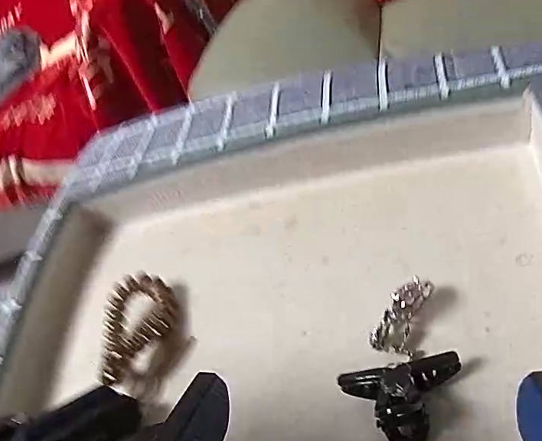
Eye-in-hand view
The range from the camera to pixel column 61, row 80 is 96.1 centimeters.
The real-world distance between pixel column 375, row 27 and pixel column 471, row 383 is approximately 53.3 centimeters.
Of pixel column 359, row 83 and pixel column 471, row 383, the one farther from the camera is pixel column 359, row 83.
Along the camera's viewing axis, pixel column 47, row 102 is 94.0 centimeters out.
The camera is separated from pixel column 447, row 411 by 14.5 centimeters.
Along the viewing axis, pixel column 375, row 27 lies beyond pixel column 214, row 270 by 33.5 centimeters.
